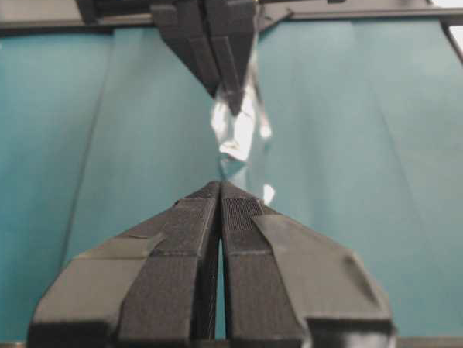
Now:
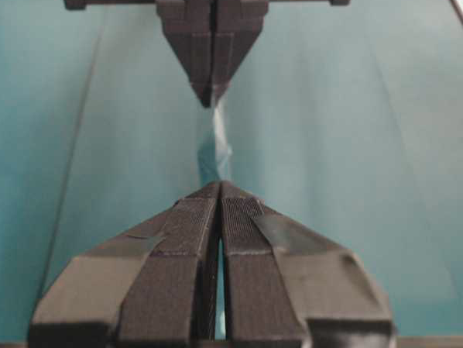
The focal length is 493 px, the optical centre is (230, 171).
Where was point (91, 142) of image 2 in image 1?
[93, 193]
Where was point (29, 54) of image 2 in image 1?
[33, 105]
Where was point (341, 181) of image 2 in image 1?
[347, 229]
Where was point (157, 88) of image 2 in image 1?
[159, 137]
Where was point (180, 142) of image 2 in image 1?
[183, 192]
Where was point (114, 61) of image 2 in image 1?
[116, 110]
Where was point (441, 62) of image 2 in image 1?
[444, 104]
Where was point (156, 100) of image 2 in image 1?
[158, 149]
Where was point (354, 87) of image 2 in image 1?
[357, 131]
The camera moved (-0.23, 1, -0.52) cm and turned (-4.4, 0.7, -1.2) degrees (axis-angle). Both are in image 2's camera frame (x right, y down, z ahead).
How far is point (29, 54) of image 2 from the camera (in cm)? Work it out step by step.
Same point in image 1: (33, 105)
Lens distortion: small
Without the rotation = (33, 105) rotated by (4.4, -0.7, 1.2) degrees = (25, 61)
Parallax in y = 61 - 54 = 7 px, too small to triangulate
Depth by eye: about 54.3 cm
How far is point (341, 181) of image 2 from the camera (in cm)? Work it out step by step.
Same point in image 1: (347, 229)
Lens distortion: small
Without the rotation = (347, 229) rotated by (4.4, -0.7, 1.2) degrees = (339, 193)
Parallax in y = 193 - 181 = 12 px
Pixels from centre = 193 - 171 = 22 px
Depth = (focal length * move down - pixels from centre * move ahead) / parallax = (493 * 1 - 22 * (-0.52)) / 12 = (493 - (-11.44)) / 12 = 504.44 / 12 = 42.0 cm
